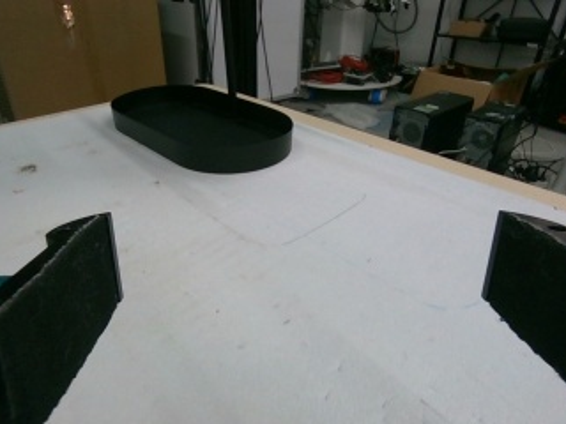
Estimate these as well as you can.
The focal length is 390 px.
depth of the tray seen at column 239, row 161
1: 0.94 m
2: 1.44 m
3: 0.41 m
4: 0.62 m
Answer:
3
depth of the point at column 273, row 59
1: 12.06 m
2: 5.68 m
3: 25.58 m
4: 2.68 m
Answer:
4
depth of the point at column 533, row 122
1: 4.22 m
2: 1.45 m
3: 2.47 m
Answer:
3
